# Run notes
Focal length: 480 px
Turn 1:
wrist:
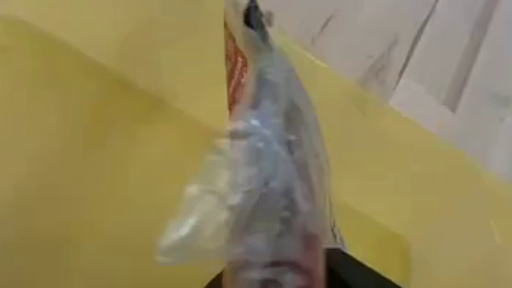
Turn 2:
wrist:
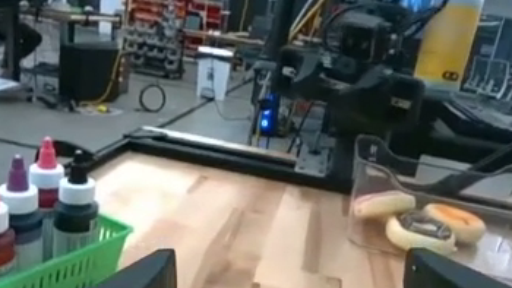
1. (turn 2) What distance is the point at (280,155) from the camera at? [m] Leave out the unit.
0.828
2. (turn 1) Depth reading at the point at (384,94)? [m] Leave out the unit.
0.278
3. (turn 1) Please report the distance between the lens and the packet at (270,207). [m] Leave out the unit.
0.068
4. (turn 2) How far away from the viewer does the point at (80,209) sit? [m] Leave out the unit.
0.365
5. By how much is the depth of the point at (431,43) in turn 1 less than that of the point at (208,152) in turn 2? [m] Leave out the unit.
0.485
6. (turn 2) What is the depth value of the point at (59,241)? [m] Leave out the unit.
0.363
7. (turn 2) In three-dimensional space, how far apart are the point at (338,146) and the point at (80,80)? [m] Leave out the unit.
4.084
